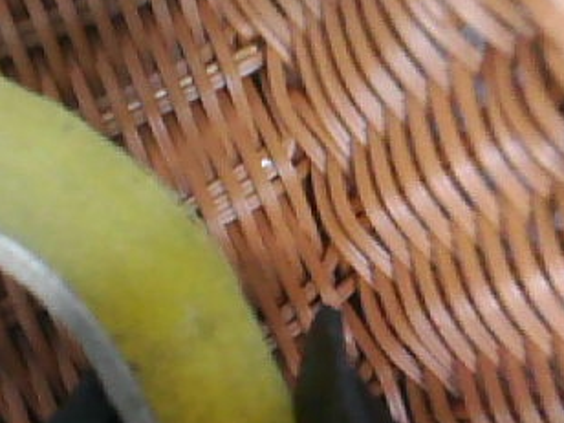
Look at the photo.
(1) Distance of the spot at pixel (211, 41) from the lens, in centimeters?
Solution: Roughly 16.3 cm.
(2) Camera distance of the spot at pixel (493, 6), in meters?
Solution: Roughly 0.115 m.
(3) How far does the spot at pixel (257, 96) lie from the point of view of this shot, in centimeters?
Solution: Roughly 16.2 cm.
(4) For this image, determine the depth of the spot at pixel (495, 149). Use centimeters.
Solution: Roughly 12.3 cm.
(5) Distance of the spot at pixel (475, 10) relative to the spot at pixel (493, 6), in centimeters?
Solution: Roughly 0.3 cm.
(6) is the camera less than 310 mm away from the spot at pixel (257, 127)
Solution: Yes.
